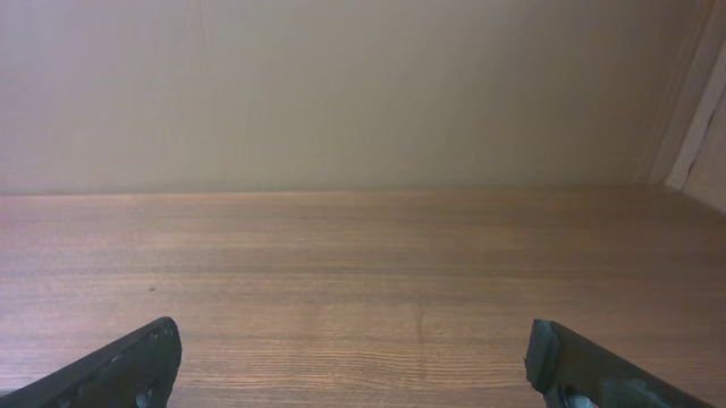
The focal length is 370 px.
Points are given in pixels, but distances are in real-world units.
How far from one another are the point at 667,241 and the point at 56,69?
35.67 inches

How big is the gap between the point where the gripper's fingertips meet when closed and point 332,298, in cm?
29.7

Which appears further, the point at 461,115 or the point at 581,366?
the point at 461,115

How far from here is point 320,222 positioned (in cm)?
53.1

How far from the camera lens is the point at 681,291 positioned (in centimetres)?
38.1

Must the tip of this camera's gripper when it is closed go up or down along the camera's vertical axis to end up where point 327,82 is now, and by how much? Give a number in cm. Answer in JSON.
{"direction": "up", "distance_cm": 22.3}

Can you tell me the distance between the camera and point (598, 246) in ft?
1.511

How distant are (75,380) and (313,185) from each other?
58.9 centimetres

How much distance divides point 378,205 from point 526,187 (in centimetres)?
26.3

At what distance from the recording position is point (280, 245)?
47.6 centimetres

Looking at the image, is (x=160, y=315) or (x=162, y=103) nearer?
(x=160, y=315)

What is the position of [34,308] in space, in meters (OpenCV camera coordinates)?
(-0.334, 0.109, 0.375)

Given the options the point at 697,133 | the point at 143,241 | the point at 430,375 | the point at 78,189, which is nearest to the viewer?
the point at 430,375

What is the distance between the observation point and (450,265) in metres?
0.432

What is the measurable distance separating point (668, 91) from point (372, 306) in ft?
1.932

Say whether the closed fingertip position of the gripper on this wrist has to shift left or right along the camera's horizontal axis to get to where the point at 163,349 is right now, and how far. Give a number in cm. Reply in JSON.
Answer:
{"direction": "left", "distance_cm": 4.6}

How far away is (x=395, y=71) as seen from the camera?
0.565 m

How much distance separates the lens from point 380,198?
0.599 meters

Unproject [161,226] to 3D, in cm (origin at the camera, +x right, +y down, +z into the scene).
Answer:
(-28.5, 3.3, 52.9)

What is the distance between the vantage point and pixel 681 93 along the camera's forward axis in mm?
576

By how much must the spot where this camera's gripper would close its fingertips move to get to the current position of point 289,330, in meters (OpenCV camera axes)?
(-0.065, 0.085, 0.250)

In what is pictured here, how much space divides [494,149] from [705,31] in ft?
1.103

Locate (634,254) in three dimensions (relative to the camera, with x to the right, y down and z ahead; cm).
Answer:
(33.6, 6.3, 44.4)

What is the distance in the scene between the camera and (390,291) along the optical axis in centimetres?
39.1

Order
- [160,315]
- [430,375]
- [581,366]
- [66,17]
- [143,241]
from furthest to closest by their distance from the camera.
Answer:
[66,17] > [143,241] > [160,315] > [430,375] > [581,366]

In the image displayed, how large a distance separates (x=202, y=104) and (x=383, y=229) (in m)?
0.352

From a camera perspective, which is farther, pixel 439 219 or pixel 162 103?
pixel 162 103
